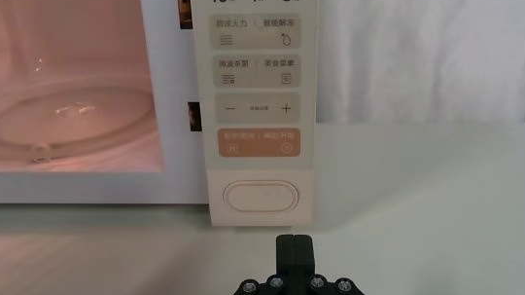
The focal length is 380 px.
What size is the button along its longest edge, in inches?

~2 inches

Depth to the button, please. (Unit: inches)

~11 inches

